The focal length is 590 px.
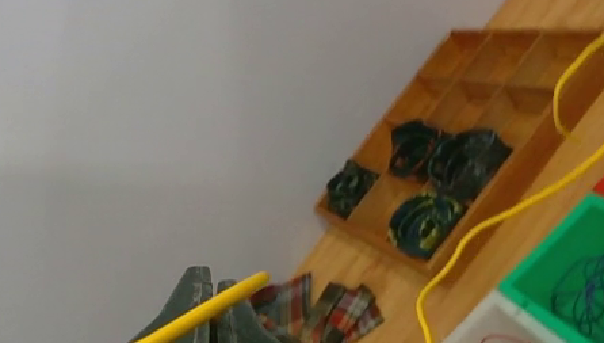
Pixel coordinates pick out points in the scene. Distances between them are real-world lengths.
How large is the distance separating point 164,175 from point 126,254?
119 millimetres

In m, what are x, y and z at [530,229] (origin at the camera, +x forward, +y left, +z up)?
(0.677, -0.246, -0.065)

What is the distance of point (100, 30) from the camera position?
69.4 cm

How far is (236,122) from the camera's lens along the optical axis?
807mm

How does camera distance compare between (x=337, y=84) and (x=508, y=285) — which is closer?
(x=508, y=285)

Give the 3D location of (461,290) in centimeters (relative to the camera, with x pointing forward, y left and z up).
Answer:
(68.4, -17.6, -13.6)

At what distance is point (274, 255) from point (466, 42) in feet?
1.393

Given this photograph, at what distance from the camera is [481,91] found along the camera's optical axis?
84.5cm

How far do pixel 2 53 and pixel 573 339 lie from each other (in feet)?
2.100

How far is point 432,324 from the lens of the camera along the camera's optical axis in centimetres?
67.7

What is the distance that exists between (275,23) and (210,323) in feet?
2.425

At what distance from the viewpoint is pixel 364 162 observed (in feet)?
2.925

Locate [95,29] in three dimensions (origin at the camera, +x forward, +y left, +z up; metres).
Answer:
(0.690, 0.250, 0.172)

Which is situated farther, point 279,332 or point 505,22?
point 505,22

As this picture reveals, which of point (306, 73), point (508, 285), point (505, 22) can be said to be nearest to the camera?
point (508, 285)

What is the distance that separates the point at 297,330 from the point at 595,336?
37.0cm

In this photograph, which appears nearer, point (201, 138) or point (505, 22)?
point (201, 138)

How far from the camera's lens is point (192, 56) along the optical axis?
0.758 metres

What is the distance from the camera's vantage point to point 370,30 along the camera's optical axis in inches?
34.74

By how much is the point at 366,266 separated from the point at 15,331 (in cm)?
47.6

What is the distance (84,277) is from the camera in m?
0.742

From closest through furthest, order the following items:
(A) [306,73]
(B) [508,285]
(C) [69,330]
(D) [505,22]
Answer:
(B) [508,285] < (C) [69,330] < (A) [306,73] < (D) [505,22]

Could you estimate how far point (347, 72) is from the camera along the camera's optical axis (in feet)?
2.881
